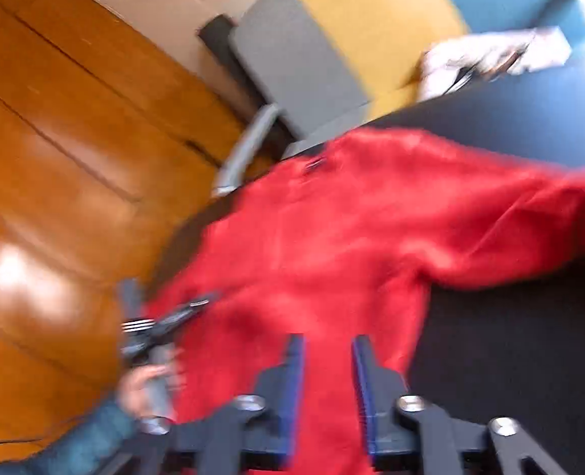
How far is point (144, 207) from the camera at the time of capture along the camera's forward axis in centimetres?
124.6

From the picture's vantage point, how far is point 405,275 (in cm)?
21.6

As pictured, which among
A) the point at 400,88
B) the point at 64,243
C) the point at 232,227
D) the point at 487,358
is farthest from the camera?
the point at 64,243

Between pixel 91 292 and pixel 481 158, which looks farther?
pixel 91 292

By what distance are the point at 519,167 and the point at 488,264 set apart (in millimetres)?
92

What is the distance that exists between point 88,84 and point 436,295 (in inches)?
62.57

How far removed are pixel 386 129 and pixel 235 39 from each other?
945mm

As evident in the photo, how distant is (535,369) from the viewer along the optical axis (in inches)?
4.82

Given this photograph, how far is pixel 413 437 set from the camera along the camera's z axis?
0.062 meters

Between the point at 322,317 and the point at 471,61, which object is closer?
the point at 322,317

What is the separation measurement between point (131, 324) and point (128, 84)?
53.49 inches

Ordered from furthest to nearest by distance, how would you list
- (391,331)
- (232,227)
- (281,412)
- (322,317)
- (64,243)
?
(64,243) > (232,227) > (322,317) > (391,331) > (281,412)

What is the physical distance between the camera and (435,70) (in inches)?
24.43

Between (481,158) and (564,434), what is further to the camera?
(481,158)

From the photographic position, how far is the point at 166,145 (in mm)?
1341

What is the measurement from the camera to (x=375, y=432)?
0.216ft

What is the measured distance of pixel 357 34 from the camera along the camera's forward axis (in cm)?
76.9

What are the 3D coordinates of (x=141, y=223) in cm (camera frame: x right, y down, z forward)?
(-65.4, -6.7, 123.1)

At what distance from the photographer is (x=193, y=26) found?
1183mm

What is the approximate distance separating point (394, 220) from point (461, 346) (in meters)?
0.121

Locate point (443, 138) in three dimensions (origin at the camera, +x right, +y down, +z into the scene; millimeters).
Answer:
(153, -105, 283)

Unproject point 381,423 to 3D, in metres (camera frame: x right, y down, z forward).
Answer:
(0.022, 0.049, 0.068)

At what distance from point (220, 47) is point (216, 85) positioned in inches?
15.48
